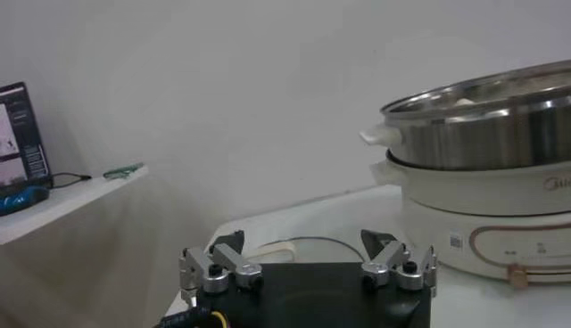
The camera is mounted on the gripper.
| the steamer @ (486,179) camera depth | 12.3 inches |
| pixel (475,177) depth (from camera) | 12.5 inches |
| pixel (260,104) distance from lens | 28.2 inches |
